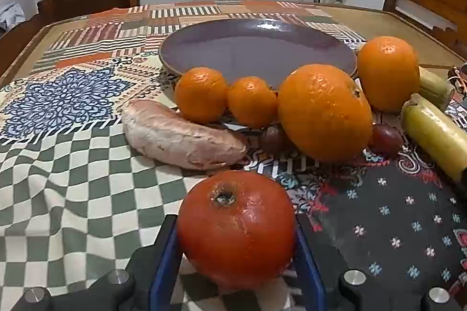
Which is nearer to us in this shot, the purple plate at (265, 48) or the large orange at (325, 114)?
A) the large orange
B) the purple plate

A

Can I get the width of the red tomato at (236, 224)?
A) 43 millimeters
B) 83 millimeters

A

From the camera, how far is the patchwork cloth at (41, 187)?
A) 74 millimeters
B) 142 millimeters

B

need distance the large orange at (325, 114) to the purple plate at (265, 48)
A) 106 millimeters
B) 180 millimeters

B

